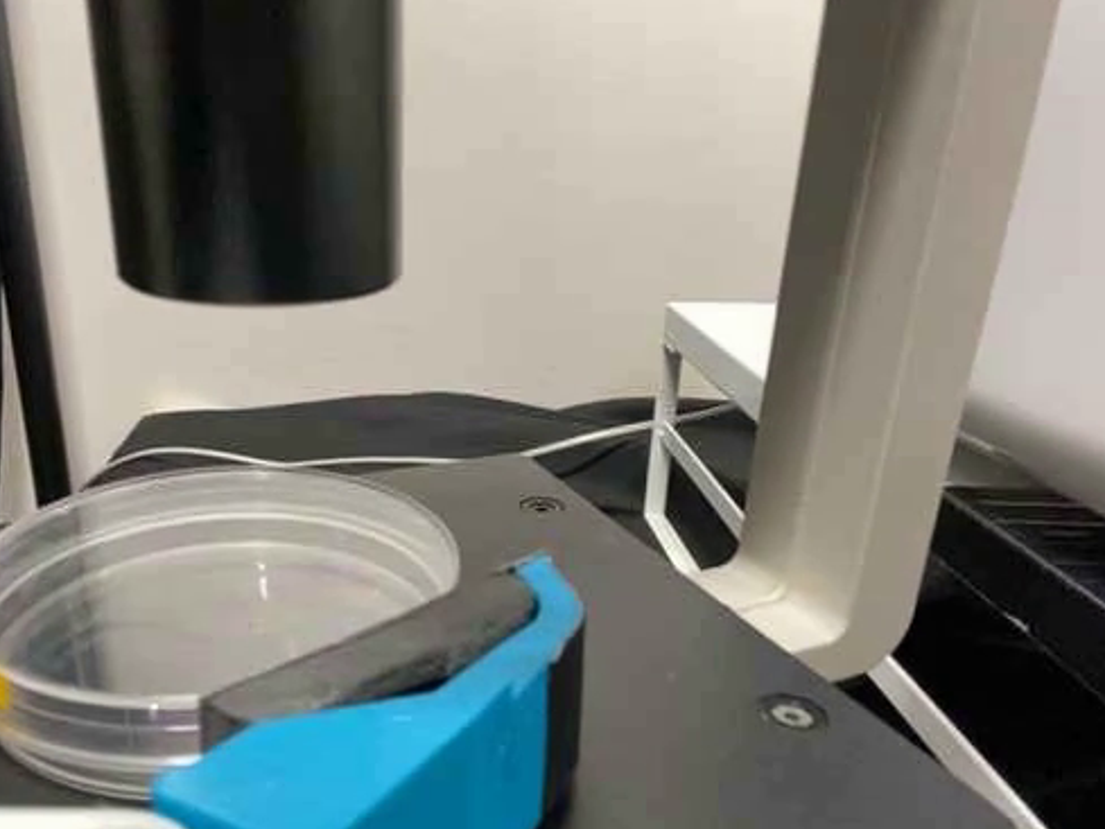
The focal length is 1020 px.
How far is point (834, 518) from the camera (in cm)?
22.4
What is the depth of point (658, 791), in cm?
16.6
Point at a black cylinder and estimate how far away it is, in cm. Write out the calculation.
Position in the image: (245, 120)
Edges: (102, 128), (396, 128)
Span in the image = 396 - 102 = 294 px
True span ≈ 4.1 cm
Depth = focal length * true span / span in the image = 1020 * 4.1 / 294 = 14.2 cm
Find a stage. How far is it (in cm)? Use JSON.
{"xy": [740, 784], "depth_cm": 16.8}
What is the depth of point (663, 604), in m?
0.22
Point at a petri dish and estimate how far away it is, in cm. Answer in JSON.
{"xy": [209, 595], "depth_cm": 20.1}
